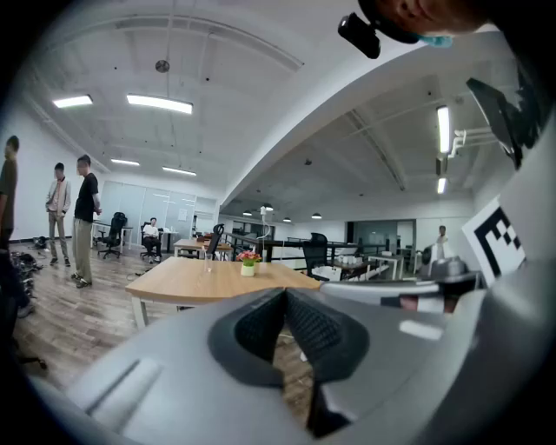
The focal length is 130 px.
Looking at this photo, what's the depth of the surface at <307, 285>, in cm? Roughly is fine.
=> The surface at <307, 285> sits about 83 cm away.
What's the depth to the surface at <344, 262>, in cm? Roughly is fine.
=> Maybe 185 cm.
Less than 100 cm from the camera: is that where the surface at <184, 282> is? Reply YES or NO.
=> YES
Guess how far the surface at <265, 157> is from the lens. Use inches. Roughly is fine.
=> Around 68 in.
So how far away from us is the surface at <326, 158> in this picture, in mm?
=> It's 3425 mm away.
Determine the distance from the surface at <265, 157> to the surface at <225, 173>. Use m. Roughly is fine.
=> Somewhere around 4.35 m.
